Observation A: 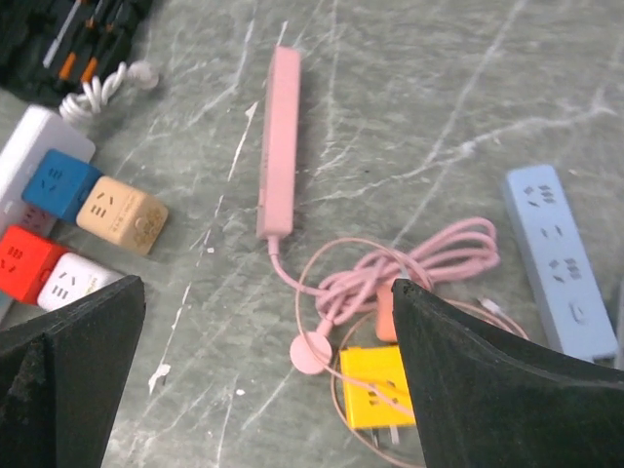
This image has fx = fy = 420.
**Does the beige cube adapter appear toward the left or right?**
Left.

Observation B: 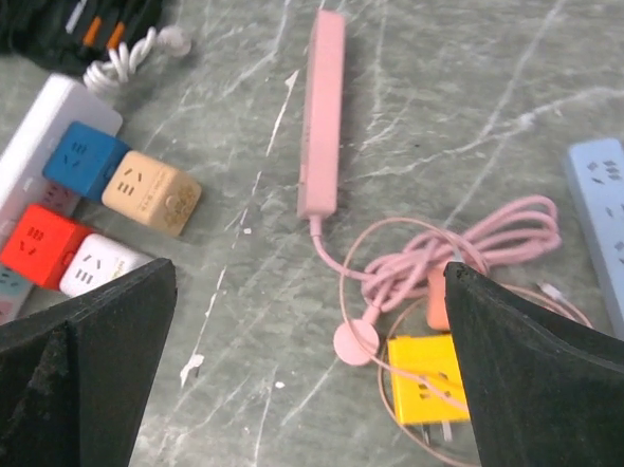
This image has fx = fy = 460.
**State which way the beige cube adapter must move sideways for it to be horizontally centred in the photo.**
Right.

